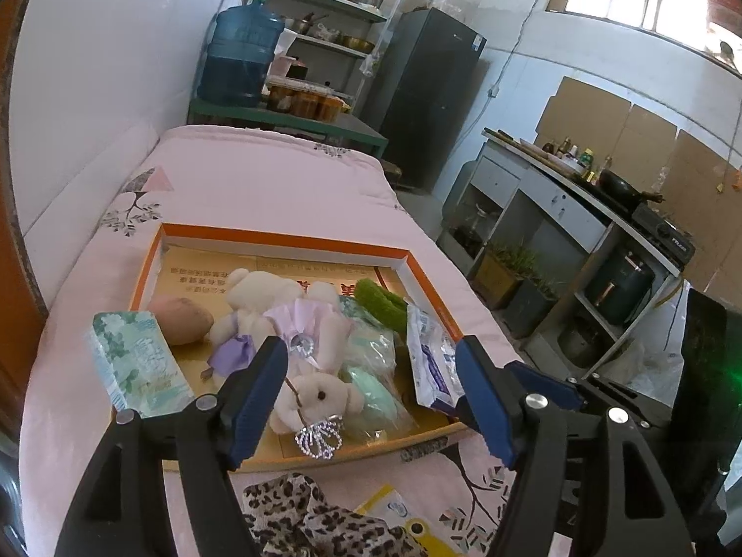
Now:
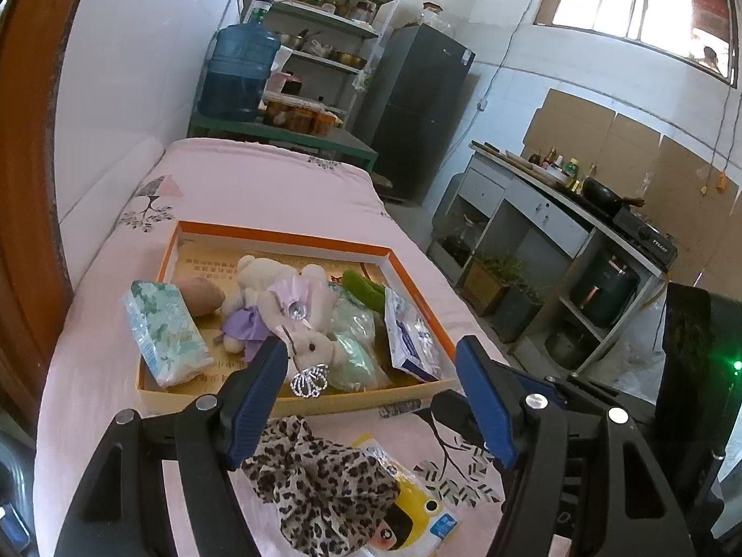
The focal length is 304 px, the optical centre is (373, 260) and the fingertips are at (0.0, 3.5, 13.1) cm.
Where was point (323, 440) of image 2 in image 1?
[339, 511]
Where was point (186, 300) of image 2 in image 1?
[164, 330]
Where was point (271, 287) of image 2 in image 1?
[268, 312]
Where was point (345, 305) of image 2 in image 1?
[359, 326]
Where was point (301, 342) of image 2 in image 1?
[308, 391]
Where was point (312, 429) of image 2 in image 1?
[324, 490]
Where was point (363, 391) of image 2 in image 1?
[383, 440]
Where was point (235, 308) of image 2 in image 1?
[225, 336]
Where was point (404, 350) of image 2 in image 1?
[431, 383]
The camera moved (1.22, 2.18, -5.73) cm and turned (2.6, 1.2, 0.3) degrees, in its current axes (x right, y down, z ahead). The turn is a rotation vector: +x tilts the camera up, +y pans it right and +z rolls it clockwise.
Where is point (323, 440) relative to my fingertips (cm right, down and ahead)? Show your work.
Match in image 1: (339, 511)
Lens distortion: too large to triangulate
Depth by eye ≈ 17.3 cm
Right of the camera ≈ -3.3 cm
Down from the camera ≈ 11.9 cm
Offset = (right, down, depth) - fingertips = (-3.3, 11.9, 17.3) - (0.0, 3.5, 13.1) = (-3.3, 8.4, 4.2) cm
Between the fingers? no
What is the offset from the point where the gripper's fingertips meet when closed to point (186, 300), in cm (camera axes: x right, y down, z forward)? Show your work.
Match in image 1: (164, 330)
Lens distortion: too large to triangulate
Depth by eye ≈ 22.3 cm
Right of the camera ≈ -16.0 cm
Down from the camera ≈ 3.4 cm
Offset = (right, down, depth) - fingertips = (-16.0, 3.4, 22.3) - (0.0, 3.5, 13.1) = (-16.0, -0.1, 9.2) cm
Between the fingers? no
